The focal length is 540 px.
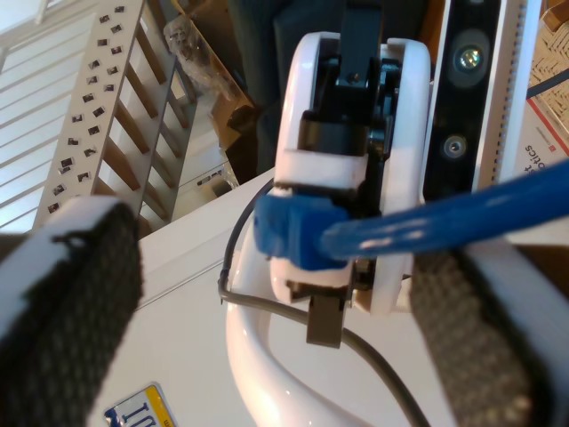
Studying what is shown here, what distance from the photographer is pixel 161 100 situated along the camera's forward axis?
4282 millimetres

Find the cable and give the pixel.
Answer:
(444, 223)

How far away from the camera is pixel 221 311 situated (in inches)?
56.36

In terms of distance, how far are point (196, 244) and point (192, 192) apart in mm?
3846

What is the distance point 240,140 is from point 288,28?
6.679 ft

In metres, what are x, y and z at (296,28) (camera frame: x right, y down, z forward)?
(0.021, -0.700, 2.083)

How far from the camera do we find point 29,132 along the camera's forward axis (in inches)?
139.60

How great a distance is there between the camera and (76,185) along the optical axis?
3.127 meters

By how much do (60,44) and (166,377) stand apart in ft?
9.583

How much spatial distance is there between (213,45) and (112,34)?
1.998ft

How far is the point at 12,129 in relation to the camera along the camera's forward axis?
139.68 inches

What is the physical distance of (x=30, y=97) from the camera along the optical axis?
139.72 inches

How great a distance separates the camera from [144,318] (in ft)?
4.718

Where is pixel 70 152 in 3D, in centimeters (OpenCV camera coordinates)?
(-127.6, -34.2, 316.0)

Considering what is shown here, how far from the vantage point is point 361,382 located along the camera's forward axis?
4.240 ft

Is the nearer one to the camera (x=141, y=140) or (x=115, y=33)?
(x=115, y=33)

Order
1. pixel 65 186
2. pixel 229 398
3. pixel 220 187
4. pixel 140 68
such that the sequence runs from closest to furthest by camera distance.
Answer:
pixel 229 398, pixel 65 186, pixel 140 68, pixel 220 187

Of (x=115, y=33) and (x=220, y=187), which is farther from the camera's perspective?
(x=220, y=187)
